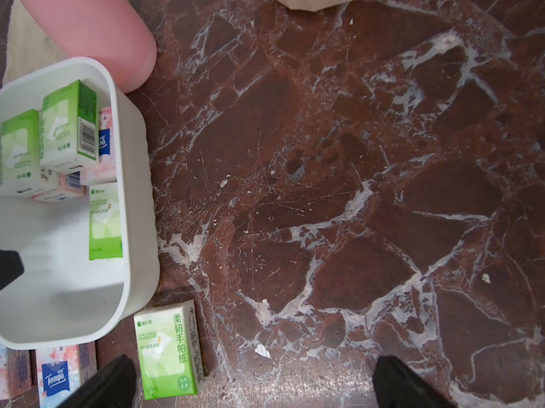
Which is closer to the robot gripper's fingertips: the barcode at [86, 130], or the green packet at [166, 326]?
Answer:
the green packet
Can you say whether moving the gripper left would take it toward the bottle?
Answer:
yes
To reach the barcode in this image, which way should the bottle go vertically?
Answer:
down
